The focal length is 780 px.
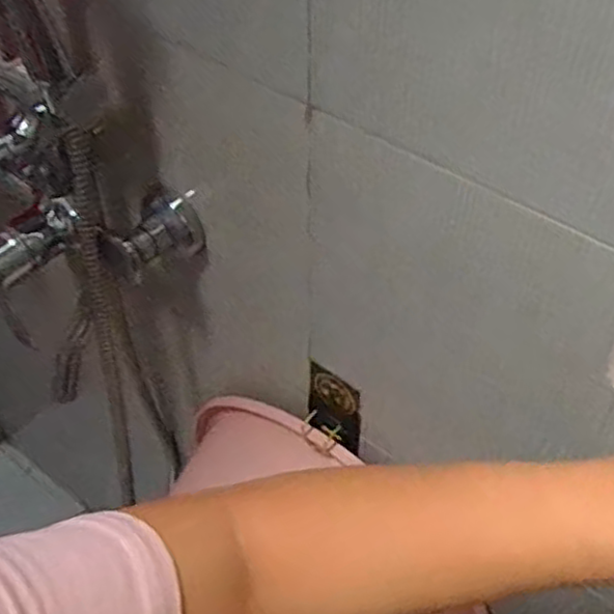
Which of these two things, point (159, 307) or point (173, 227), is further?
point (159, 307)

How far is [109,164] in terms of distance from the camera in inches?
24.14

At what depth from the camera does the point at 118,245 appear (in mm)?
596

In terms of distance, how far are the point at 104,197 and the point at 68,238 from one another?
5.0 cm

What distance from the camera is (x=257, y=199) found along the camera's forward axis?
611 millimetres

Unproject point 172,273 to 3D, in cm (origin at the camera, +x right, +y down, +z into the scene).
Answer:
(-11.7, -2.9, 67.8)

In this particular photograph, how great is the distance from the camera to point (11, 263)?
625mm

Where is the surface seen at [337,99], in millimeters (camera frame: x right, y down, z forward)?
(19, -127, 484)

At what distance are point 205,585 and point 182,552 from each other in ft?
0.060

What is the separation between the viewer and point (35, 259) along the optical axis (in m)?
0.634

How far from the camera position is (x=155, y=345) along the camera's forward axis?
0.753 metres

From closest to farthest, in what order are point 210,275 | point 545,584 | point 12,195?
1. point 545,584
2. point 12,195
3. point 210,275

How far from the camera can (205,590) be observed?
339mm

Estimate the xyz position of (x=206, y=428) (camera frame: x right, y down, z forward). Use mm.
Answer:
(-102, 124, 789)

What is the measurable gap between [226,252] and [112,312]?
13.1 cm

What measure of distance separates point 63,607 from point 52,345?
1.584ft

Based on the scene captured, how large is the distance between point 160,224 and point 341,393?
0.204 m

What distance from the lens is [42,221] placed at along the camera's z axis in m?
0.620

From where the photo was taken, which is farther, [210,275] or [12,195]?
[210,275]

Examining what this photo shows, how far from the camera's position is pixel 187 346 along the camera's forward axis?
0.751 metres

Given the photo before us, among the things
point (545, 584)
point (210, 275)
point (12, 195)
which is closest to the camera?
point (545, 584)

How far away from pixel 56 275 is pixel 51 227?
0.051m
